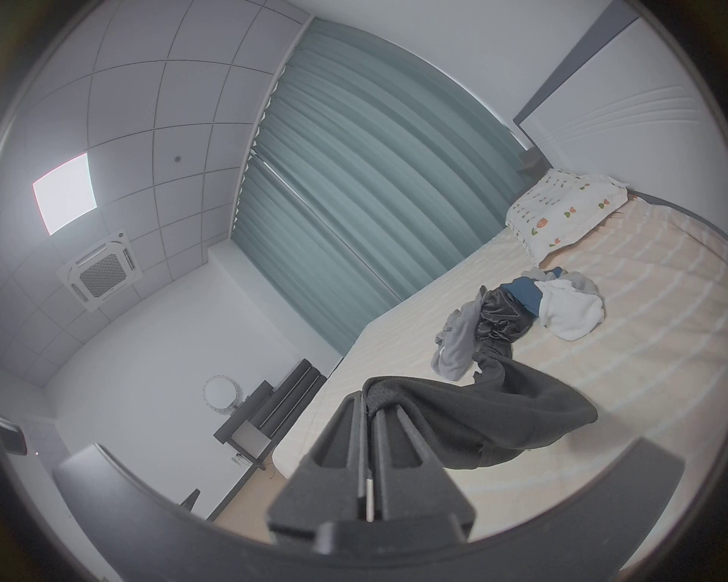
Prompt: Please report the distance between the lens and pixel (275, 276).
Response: 2875 mm

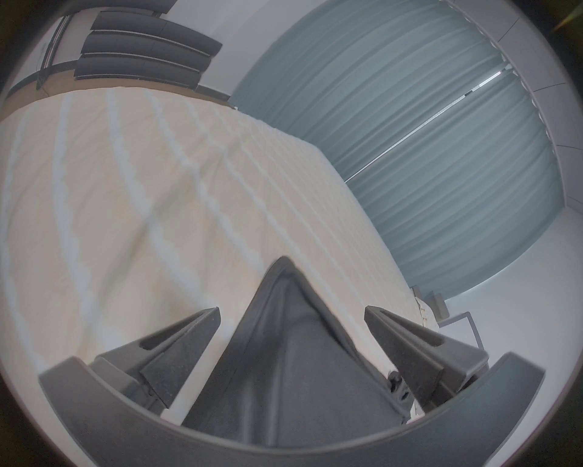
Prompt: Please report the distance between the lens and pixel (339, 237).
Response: 408 mm

